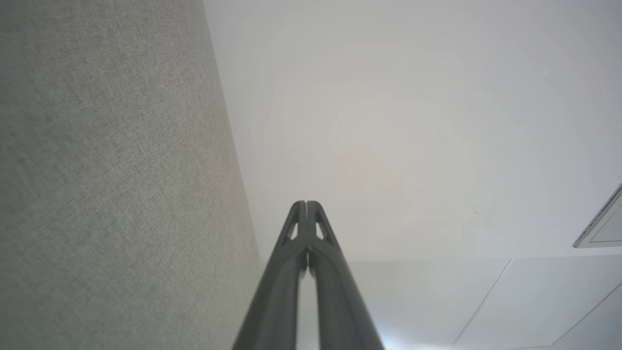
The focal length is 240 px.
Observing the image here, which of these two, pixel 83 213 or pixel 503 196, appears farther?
pixel 503 196

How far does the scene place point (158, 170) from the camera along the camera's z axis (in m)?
0.201

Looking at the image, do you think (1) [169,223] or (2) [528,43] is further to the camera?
(2) [528,43]

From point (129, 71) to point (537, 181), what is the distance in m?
0.726

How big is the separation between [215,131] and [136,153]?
0.497ft

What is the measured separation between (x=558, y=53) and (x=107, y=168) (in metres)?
0.654

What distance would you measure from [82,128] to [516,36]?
57.9 cm

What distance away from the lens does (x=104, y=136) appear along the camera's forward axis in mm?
151

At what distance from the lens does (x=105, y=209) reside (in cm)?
15.1

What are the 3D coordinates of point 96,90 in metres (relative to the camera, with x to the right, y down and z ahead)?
(-0.137, -0.060, 0.145)

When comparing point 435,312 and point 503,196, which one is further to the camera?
point 435,312

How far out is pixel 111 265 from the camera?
0.154m

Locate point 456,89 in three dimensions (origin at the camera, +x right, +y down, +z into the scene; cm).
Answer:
(27.6, -18.1, 44.0)

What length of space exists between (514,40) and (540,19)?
0.168 ft

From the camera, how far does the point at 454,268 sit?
2.278ft

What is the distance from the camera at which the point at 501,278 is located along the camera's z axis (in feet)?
2.327

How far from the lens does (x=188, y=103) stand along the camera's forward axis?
0.833 feet

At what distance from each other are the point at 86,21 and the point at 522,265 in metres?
1.028

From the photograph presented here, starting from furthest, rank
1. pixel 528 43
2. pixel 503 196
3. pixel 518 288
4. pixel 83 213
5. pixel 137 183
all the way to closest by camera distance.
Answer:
pixel 518 288 > pixel 503 196 > pixel 528 43 > pixel 137 183 > pixel 83 213

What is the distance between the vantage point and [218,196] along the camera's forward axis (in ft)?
1.060

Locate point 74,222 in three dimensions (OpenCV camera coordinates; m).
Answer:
(-0.137, 0.023, 0.131)

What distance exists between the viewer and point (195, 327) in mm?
253

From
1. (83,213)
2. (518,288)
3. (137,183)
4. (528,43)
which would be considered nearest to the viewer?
(83,213)
